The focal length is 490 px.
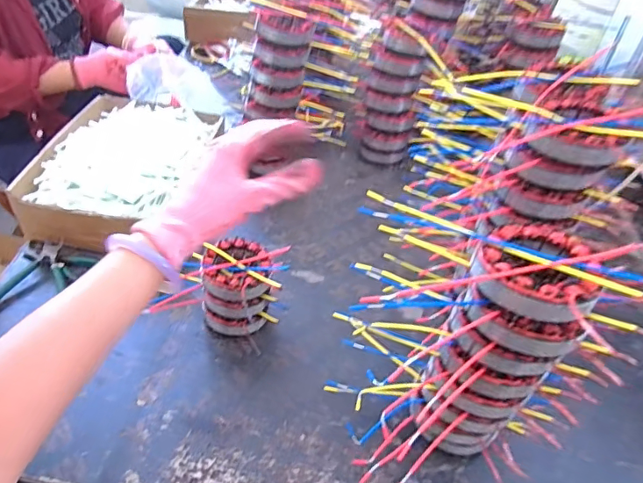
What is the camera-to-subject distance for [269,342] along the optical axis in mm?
614

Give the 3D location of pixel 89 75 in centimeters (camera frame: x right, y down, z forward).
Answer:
(-49.0, -34.7, 98.4)

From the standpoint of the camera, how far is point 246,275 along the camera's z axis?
22.45 inches

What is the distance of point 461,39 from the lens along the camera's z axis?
1.117 metres

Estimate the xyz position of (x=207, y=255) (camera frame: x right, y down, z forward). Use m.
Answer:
(-0.142, 0.018, 0.586)

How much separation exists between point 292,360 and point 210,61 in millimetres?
874

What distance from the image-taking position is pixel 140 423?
50.9cm

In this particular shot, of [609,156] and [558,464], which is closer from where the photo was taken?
[609,156]

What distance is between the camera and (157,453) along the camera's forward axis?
0.489 m

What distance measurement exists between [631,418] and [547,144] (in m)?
0.329

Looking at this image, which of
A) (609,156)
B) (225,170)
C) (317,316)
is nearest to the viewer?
(225,170)

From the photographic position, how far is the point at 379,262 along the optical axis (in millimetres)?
744

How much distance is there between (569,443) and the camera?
1.873 ft

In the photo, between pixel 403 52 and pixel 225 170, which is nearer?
pixel 225 170

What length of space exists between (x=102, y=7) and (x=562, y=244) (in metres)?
1.155

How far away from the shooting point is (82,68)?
3.177 ft

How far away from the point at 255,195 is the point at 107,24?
3.220 feet

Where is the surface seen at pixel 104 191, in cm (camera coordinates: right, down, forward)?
(-31.5, -7.3, 67.2)

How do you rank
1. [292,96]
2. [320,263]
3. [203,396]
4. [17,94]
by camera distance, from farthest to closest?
[17,94] > [292,96] > [320,263] > [203,396]

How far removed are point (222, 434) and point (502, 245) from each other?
1.109ft

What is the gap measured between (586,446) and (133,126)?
0.770 m

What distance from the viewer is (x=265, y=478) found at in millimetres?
489

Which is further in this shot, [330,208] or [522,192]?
[330,208]
